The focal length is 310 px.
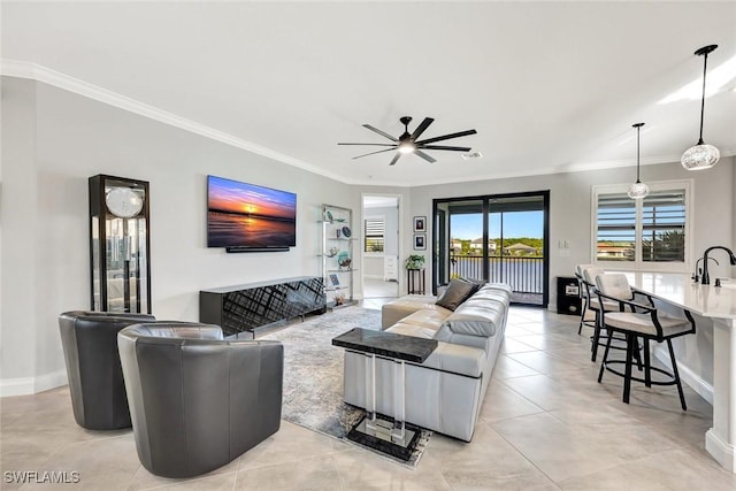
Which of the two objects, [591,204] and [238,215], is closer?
[238,215]

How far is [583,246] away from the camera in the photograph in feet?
18.9

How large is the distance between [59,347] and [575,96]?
5.32 metres

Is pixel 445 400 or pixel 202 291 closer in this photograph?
pixel 445 400

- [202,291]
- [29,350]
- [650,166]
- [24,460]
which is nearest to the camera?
[24,460]

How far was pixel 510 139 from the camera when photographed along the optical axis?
4.35 metres

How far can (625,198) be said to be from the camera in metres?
5.52

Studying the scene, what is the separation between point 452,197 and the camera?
6934mm

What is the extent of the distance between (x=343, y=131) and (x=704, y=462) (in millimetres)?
4149

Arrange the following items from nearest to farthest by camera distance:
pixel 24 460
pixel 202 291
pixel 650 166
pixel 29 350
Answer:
pixel 24 460 < pixel 29 350 < pixel 202 291 < pixel 650 166

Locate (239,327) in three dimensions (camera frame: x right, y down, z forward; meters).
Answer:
(-1.58, 1.01, 3.83)

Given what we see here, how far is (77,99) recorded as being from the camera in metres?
2.85

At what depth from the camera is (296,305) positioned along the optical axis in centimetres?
480

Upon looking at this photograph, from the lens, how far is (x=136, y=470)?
1.74 metres

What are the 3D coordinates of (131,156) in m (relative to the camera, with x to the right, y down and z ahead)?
(-2.46, -0.92, 3.23)

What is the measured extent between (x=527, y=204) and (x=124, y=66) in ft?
21.8

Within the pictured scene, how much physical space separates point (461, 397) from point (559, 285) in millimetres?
4813

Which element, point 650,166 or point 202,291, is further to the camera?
point 650,166

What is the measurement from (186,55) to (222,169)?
1.94 meters

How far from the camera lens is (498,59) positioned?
2434 millimetres

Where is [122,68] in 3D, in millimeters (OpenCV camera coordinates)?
(-2047, -1476, 2590)

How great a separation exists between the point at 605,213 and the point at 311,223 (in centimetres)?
539

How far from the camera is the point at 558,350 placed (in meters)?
3.72
